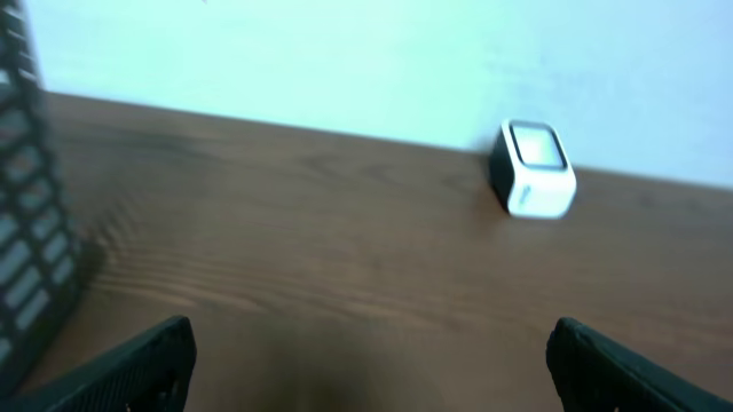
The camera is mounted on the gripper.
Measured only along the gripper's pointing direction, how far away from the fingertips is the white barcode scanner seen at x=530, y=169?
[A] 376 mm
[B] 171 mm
[A]
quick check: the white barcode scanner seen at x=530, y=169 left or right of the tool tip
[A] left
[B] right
[B]
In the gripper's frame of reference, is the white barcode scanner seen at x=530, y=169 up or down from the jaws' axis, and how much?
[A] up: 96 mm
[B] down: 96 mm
[B]
